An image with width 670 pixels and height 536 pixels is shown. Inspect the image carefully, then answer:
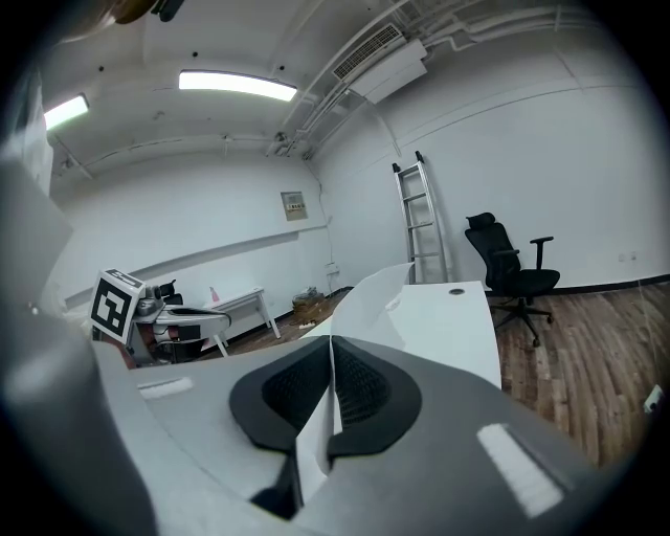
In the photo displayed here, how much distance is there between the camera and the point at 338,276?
3.028m

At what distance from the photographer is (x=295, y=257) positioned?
2546 millimetres

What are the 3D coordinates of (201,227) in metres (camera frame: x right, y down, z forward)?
(-1.763, -0.490, 1.620)

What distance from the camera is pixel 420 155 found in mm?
1396

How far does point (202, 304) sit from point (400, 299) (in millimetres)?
2302

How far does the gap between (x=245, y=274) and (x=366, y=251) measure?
1.853 m

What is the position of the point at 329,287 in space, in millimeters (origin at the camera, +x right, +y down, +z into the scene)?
(-160, 410, 2906)

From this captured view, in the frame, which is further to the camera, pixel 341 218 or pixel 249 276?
pixel 341 218

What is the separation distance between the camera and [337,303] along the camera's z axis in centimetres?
257.4

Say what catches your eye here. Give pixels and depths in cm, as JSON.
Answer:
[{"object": "table", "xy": [449, 325], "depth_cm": 36.3}]

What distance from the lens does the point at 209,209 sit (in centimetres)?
167.8

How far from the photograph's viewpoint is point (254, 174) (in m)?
2.059

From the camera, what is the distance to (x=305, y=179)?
262.7cm

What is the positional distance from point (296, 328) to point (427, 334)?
1.943 metres

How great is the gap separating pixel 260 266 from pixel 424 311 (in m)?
2.241

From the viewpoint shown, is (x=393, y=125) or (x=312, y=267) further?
(x=312, y=267)

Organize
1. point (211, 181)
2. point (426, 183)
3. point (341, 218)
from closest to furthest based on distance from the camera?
point (426, 183), point (211, 181), point (341, 218)

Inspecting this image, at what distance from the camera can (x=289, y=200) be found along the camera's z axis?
2.441 metres
